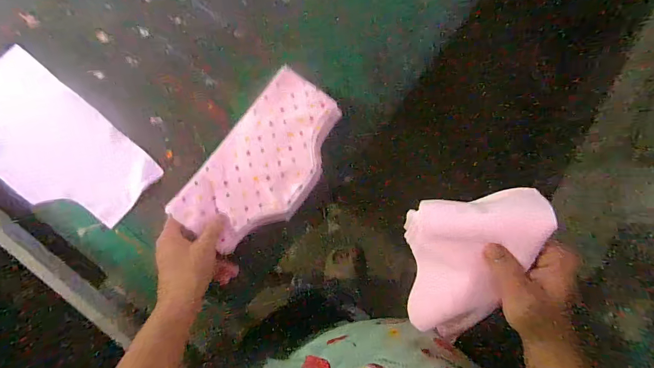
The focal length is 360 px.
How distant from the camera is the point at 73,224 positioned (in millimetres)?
543

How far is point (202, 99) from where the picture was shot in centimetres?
60.9

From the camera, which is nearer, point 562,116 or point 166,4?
point 562,116

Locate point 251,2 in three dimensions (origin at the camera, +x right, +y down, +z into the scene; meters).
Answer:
(-0.132, -0.320, 0.632)

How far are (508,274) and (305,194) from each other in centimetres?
29.8

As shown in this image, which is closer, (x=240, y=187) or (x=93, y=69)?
(x=240, y=187)

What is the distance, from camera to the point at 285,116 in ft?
1.830

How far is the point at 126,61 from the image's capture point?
602mm

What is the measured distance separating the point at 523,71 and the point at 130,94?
58.0 centimetres

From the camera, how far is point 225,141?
0.547 meters

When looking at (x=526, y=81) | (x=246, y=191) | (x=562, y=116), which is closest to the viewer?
(x=562, y=116)

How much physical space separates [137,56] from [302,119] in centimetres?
31.0

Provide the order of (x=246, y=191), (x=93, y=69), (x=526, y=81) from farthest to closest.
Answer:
(x=93, y=69) > (x=246, y=191) > (x=526, y=81)

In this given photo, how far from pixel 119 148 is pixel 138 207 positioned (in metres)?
0.101

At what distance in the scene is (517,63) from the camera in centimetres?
40.8

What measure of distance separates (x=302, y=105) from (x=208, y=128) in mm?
168

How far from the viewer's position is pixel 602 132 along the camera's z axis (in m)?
0.321

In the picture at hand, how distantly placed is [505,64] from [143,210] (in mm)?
542

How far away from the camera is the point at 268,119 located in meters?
0.557

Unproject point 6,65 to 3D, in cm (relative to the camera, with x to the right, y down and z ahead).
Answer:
(-52.1, -19.3, 58.3)

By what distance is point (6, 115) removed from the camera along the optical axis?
22.26 inches

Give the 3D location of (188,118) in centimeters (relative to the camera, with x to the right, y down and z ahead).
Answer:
(-23.0, -10.9, 59.5)

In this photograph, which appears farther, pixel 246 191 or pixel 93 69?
pixel 93 69
